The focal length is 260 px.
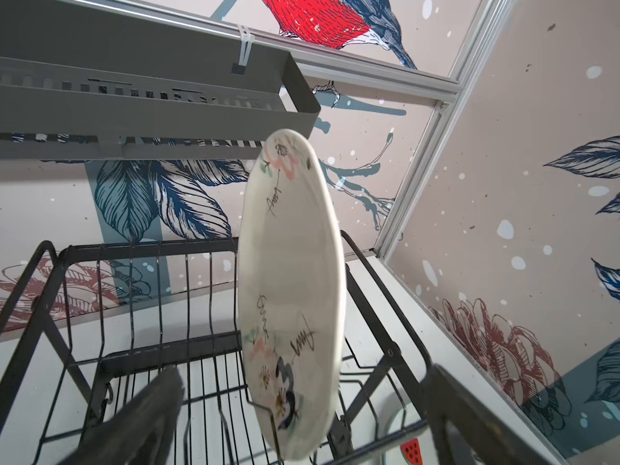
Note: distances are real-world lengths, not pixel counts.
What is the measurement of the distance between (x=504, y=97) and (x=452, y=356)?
1.567 feet

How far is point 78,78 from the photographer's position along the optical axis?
253 mm

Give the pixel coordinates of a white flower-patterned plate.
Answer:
[293, 262]

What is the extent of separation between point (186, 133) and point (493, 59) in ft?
1.892

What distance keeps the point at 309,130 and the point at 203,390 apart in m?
0.359

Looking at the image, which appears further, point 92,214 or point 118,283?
point 118,283

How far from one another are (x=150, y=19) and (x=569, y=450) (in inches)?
34.07

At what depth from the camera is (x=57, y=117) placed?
7.12 inches

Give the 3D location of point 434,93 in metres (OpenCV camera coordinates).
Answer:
(0.238, -0.249, 0.506)

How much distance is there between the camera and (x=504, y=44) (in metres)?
0.482

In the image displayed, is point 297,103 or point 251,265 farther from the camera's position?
point 297,103

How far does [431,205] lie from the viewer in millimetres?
651

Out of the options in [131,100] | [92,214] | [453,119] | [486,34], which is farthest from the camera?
[453,119]

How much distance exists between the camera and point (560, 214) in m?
0.443

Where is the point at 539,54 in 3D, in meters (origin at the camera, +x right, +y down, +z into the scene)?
(0.380, -0.277, 0.441)

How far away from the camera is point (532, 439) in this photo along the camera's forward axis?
45.9cm

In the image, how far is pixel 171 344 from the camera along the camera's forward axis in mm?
366

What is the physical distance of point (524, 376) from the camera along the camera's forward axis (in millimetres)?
528
